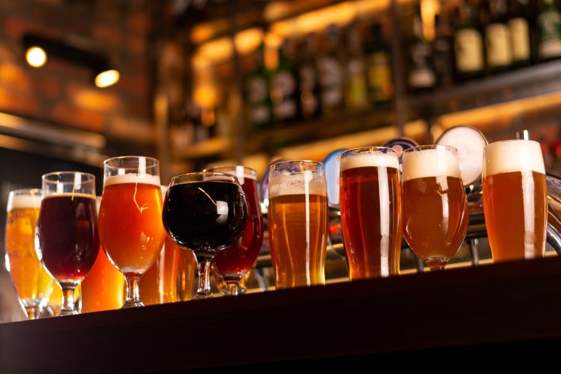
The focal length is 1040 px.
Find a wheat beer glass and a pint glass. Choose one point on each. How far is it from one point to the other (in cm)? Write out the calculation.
Wheat beer glass: at (132, 219), depth ≈ 132.1 cm
Pint glass: at (371, 212), depth ≈ 123.7 cm
Difference across the image ≈ 29.7 cm
Depth difference = 132.1 - 123.7 = 8.4 cm
Distance = sqrt(difference across the image^2 + depth difference^2) = sqrt(29.7^2 + 8.4^2) = 30.9 cm
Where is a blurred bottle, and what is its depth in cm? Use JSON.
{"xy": [330, 72], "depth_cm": 301.8}
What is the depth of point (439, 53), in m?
2.84
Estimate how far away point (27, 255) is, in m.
1.47
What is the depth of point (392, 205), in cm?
124.4
